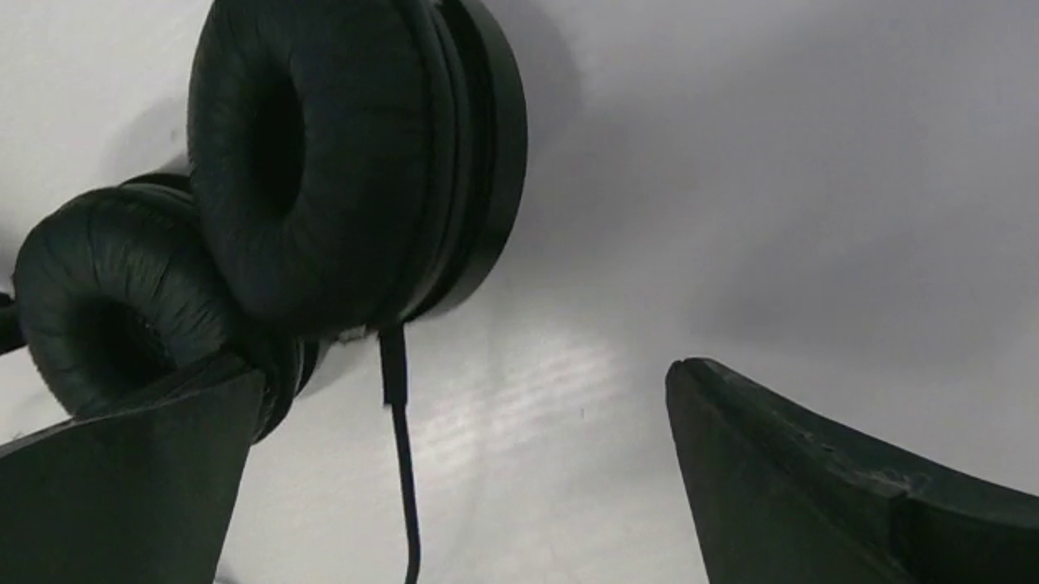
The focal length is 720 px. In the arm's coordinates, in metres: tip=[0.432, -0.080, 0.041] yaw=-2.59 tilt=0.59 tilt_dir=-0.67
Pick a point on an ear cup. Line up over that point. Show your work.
Ear cup: pixel (310, 124)
Going straight down, the gripper lands at: (487, 319)
Error right in the picture: about -0.024 m
Error up in the picture: about 0.051 m
Picture right, in the arm's axes = (cos(yaw), sin(yaw)) = (cos(-2.59), sin(-2.59)) = (-0.852, -0.524)
Picture up, in the arm's axes = (-sin(yaw), cos(yaw)) = (0.524, -0.852)
Move = error right * picture right + error up * picture up = -0.024 * (-0.852, -0.524) + 0.051 * (0.524, -0.852) = (0.047, -0.031) m
New position = tip + move = (0.432, -0.080) + (0.047, -0.031) = (0.479, -0.111) m
Length of the move = sqrt(0.047^2 + (-0.031)^2) = 0.056 m
Lined up to begin with (within 0.02 m)? 0.056 >= 0.02, so no
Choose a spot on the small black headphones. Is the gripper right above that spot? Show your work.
Small black headphones: pixel (330, 232)
Going straight down, the gripper lands at: (487, 319)
Error right in the picture: about -0.018 m
Error up in the picture: about 0.033 m
Picture right, in the arm's axes = (cos(yaw), sin(yaw)) = (cos(-2.59), sin(-2.59)) = (-0.852, -0.524)
Picture up, in the arm's axes = (-sin(yaw), cos(yaw)) = (0.524, -0.852)
Move = error right * picture right + error up * picture up = -0.018 * (-0.852, -0.524) + 0.033 * (0.524, -0.852) = (0.033, -0.019) m
New position = tip + move = (0.432, -0.080) + (0.033, -0.019) = (0.465, -0.099) m
Length of the move = sqrt(0.033^2 + (-0.019)^2) = 0.038 m
Lined up (within 0.02 m)? 0.038 >= 0.02, so no
